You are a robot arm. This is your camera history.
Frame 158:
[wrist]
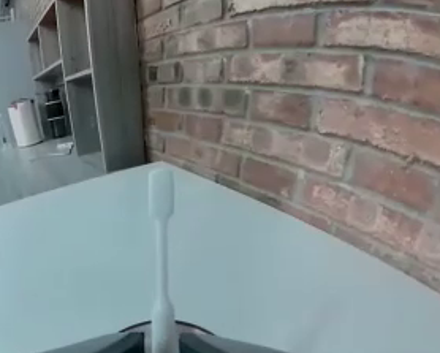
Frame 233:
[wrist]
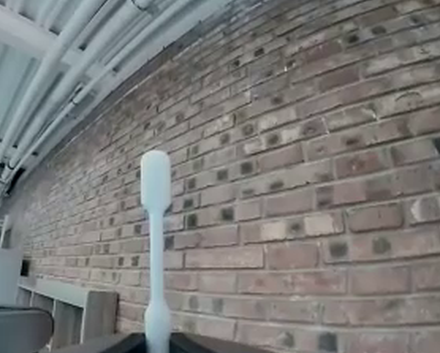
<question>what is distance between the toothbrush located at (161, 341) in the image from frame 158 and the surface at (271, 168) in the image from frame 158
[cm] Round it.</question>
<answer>36 centimeters</answer>
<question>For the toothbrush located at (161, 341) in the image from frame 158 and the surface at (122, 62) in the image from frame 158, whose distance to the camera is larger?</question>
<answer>The surface at (122, 62) in the image from frame 158</answer>
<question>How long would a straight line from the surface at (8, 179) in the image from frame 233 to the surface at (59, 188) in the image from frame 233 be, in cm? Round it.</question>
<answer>160 centimeters</answer>
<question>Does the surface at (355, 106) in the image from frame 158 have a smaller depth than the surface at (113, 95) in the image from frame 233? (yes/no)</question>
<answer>Yes</answer>
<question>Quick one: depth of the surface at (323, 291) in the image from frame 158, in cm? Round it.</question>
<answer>26 centimeters</answer>
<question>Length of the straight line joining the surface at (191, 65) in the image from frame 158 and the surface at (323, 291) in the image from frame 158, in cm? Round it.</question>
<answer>46 centimeters</answer>
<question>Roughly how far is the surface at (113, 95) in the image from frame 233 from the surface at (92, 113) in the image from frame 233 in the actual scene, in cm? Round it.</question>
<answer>25 centimeters</answer>
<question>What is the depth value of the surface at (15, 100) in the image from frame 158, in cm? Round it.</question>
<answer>115 centimeters</answer>
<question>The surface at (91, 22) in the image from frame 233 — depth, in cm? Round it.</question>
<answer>126 centimeters</answer>
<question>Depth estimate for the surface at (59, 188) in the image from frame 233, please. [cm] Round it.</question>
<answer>139 centimeters</answer>
